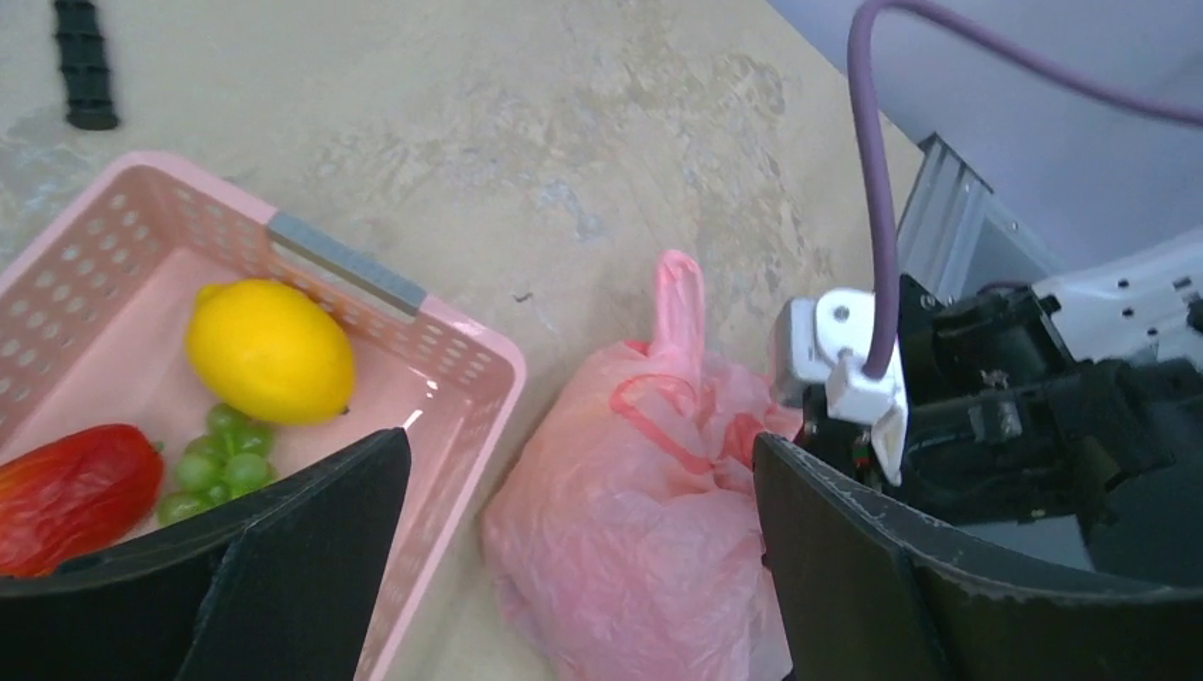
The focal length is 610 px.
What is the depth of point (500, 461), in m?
0.384
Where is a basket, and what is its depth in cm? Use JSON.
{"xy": [165, 233], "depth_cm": 31.9}
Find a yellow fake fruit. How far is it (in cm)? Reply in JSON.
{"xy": [264, 341], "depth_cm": 29.1}
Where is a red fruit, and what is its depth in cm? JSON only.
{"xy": [81, 485], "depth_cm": 26.1}
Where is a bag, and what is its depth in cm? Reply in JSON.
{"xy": [624, 546], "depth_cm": 30.2}
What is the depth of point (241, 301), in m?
0.294
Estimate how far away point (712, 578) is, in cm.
30.6
